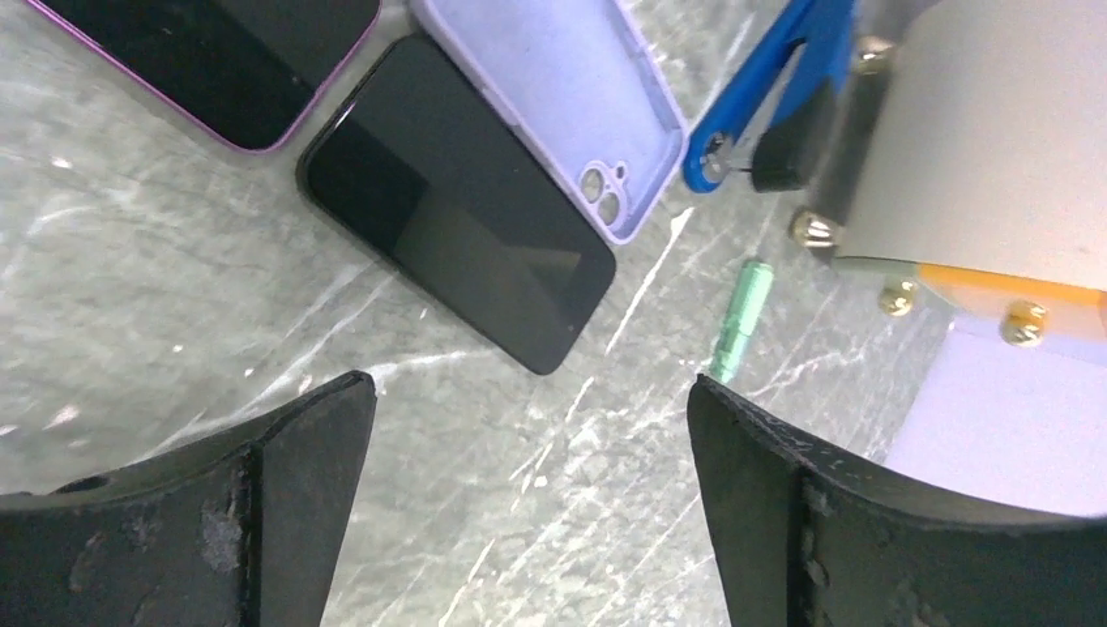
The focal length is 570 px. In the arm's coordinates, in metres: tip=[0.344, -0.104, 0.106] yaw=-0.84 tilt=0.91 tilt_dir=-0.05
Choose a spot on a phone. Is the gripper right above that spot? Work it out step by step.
Phone: at (420, 173)
Where the gripper would land: (373, 309)
Error right in the picture ≈ 0.018 m
Error up in the picture ≈ 0.051 m
Picture right, in the arm's axes = (cos(yaw), sin(yaw)) = (cos(-0.84), sin(-0.84)) = (0.667, -0.745)
Picture up, in the arm's axes = (-sin(yaw), cos(yaw)) = (0.745, 0.667)
Move = error right × picture right + error up × picture up = 0.018 × (0.667, -0.745) + 0.051 × (0.745, 0.667) = (0.050, 0.021) m
Target = tip + move = (0.344, -0.104) + (0.050, 0.021) = (0.394, -0.083) m
Distance to move = √(0.050² + 0.021²) = 0.054 m
Lined up (within 0.02 m)? 0.054 ≥ 0.02, so no
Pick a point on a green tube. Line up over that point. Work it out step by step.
Green tube: at (755, 277)
Where the gripper would land: (373, 309)
Error right in the picture ≈ 0.255 m
Error up in the picture ≈ -0.020 m (measured in the arm's xy plane; from this camera angle, the point appears above the landing spot)
Picture right, in the arm's axes = (cos(yaw), sin(yaw)) = (cos(-0.84), sin(-0.84)) = (0.667, -0.745)
Picture up, in the arm's axes = (-sin(yaw), cos(yaw)) = (0.745, 0.667)
Move = error right × picture right + error up × picture up = 0.255 × (0.667, -0.745) + (-0.020) × (0.745, 0.667) = (0.155, -0.203) m
Target = tip + move = (0.344, -0.104) + (0.155, -0.203) = (0.499, -0.307) m
Distance to move = √(0.155² + (-0.203)²) = 0.255 m
Lined up before the move (within 0.02 m)? 0.255 ≥ 0.02, so no
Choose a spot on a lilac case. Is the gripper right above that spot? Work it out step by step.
Lilac case: at (555, 59)
Where the gripper would land: (373, 309)
Error right in the picture ≈ 0.085 m
Error up in the picture ≈ 0.096 m
Picture right, in the arm's axes = (cos(yaw), sin(yaw)) = (cos(-0.84), sin(-0.84)) = (0.667, -0.745)
Picture up, in the arm's axes = (-sin(yaw), cos(yaw)) = (0.745, 0.667)
Move = error right × picture right + error up × picture up = 0.085 × (0.667, -0.745) + 0.096 × (0.745, 0.667) = (0.128, 0.001) m
Target = tip + move = (0.344, -0.104) + (0.128, 0.001) = (0.472, -0.103) m
Distance to move = √(0.128² + 0.001²) = 0.128 m
Lined up (within 0.02 m)? 0.128 ≥ 0.02, so no
